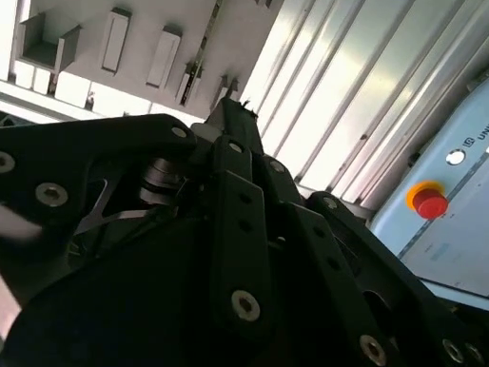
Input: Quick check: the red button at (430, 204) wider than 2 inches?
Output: No
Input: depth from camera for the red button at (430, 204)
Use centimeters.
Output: 35.9
